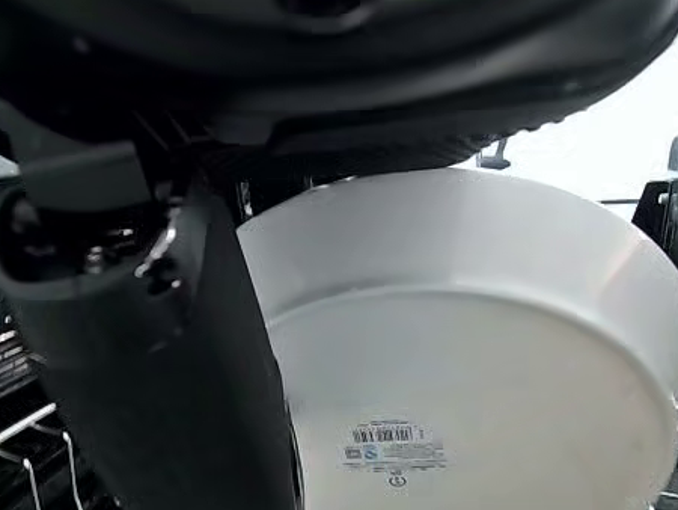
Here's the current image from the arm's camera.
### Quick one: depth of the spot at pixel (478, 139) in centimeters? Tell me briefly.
Maybe 6.9 cm.

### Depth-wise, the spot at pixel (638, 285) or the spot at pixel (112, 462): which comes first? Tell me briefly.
the spot at pixel (112, 462)

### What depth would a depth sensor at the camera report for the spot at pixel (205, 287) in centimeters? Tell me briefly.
Somewhere near 5.8 cm.

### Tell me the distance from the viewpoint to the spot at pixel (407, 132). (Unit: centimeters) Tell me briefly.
6.0 cm, roughly.

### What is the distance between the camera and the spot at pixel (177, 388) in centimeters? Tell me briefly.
5.8 cm or so.

